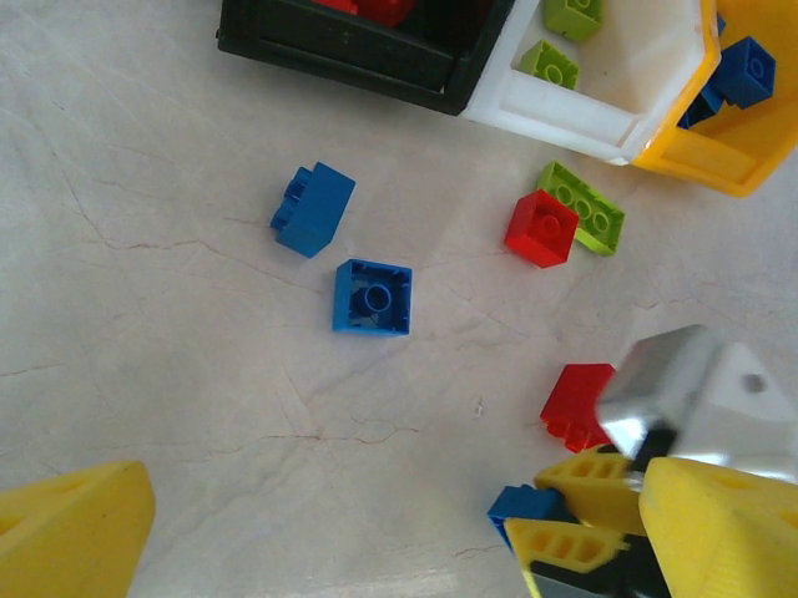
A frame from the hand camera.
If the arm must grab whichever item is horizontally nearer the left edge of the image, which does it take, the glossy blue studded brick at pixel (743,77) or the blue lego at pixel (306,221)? the blue lego
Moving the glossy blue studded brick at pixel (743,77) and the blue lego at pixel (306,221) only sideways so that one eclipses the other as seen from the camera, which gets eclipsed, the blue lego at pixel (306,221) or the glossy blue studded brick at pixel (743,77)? the glossy blue studded brick
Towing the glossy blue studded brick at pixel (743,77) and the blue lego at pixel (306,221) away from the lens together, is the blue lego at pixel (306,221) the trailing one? yes
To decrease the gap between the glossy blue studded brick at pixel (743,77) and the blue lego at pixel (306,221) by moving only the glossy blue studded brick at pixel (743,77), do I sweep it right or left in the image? left
